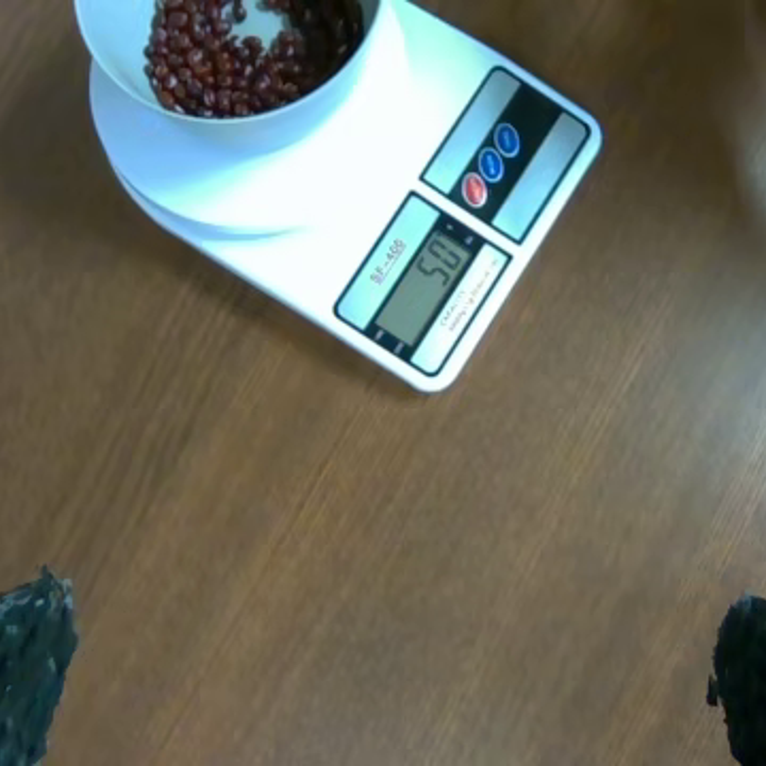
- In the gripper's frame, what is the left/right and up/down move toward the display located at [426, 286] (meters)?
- right 0.010 m and down 0.026 m
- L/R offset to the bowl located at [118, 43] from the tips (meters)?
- left 0.118 m
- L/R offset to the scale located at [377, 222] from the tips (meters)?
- left 0.012 m
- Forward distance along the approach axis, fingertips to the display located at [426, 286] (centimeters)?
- 22.9 cm
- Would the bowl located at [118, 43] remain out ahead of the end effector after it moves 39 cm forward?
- nope
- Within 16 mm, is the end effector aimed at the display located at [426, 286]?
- nope
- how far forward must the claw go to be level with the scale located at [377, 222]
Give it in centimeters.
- 24.2 cm
